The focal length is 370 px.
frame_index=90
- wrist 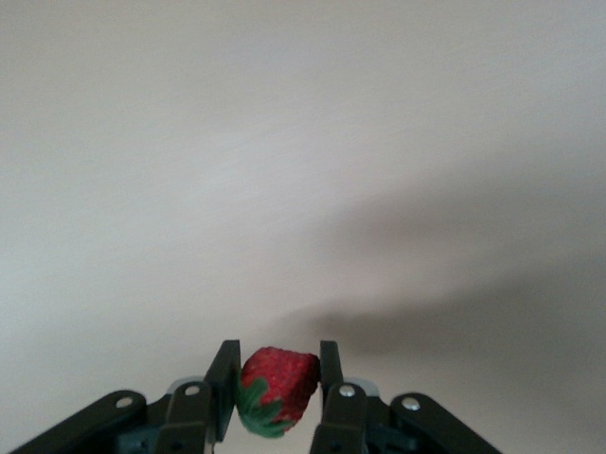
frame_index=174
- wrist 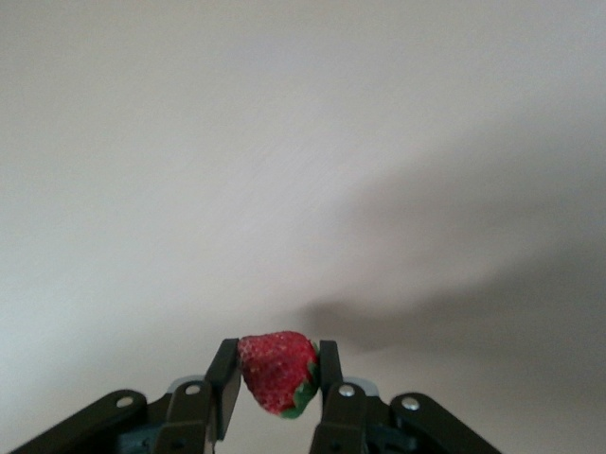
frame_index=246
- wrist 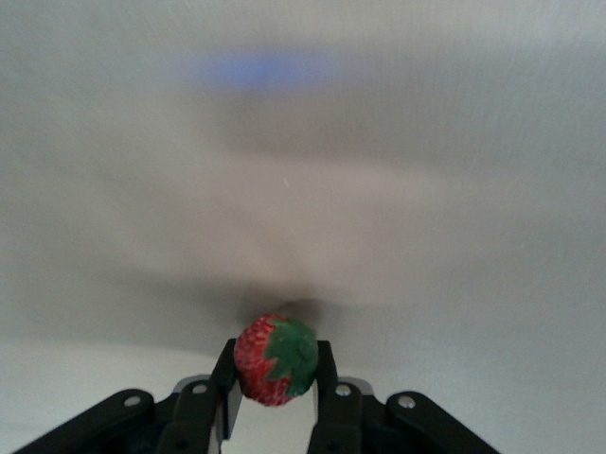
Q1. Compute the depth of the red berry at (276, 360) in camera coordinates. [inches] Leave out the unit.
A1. 4.8

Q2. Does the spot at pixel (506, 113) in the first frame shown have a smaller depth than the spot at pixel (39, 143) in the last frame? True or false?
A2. false

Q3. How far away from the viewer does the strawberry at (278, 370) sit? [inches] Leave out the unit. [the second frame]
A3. 5.0

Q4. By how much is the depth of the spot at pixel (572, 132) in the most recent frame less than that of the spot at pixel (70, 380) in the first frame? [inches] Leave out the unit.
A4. 5.2

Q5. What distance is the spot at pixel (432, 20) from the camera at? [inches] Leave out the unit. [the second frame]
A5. 6.6

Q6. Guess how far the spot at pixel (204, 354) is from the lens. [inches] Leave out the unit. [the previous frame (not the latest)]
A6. 8.5

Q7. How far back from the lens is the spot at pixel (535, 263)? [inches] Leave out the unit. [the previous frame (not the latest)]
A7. 6.6

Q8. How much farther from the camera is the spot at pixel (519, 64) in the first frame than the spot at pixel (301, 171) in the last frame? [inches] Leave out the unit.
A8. 2.3

